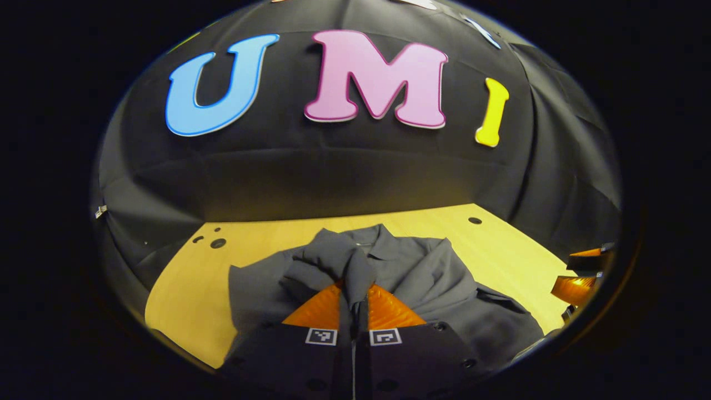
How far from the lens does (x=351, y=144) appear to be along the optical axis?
0.405m

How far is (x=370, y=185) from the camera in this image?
490 millimetres

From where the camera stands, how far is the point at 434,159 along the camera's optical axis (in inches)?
17.77

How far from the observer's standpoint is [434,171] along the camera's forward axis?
0.478 m

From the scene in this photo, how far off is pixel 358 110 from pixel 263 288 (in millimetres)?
437

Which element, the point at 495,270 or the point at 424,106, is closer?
the point at 495,270

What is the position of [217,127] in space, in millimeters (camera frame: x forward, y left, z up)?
(293, 329, 208)

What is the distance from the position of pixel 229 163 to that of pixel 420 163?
515 mm

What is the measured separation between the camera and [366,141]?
40.5cm

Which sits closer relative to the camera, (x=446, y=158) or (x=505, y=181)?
(x=446, y=158)

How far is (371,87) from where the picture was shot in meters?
0.317

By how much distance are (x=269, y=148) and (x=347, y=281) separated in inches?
15.18

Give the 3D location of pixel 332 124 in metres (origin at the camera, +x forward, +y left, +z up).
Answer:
(0.364, 0.050, 0.205)

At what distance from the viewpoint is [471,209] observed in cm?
56.9

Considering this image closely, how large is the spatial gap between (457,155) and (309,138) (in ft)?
1.385

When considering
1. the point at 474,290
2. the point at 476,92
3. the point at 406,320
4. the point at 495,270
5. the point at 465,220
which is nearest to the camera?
the point at 406,320

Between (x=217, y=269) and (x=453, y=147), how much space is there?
0.723 meters

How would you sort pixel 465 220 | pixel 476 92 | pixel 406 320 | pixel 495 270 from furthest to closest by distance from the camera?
pixel 465 220, pixel 476 92, pixel 495 270, pixel 406 320

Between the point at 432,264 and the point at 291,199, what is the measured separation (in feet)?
1.326

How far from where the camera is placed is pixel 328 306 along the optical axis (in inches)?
3.70

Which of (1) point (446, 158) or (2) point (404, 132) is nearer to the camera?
(2) point (404, 132)

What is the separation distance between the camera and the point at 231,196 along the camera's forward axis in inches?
17.19

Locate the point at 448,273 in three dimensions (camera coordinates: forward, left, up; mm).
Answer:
(270, -172, -145)
